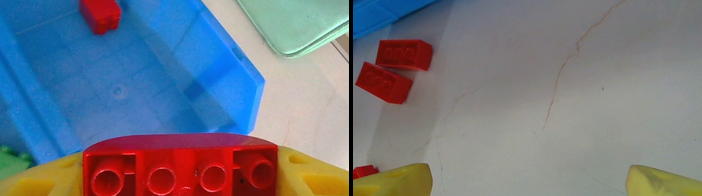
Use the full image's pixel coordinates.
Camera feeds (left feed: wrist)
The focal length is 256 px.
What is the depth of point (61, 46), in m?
0.28
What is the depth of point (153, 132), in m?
0.27
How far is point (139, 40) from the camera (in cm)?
30.8
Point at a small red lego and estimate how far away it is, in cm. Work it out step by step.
Location: (100, 9)
Endpoints: (84, 18), (115, 0)
Apparent size = sqrt((115 - 84)^2 + (18 - 0)^2) = 36 px
Real size: about 4.0 cm
Distance = focal length * real size / apparent size = 256 * 4.0 / 36 = 28.4 cm
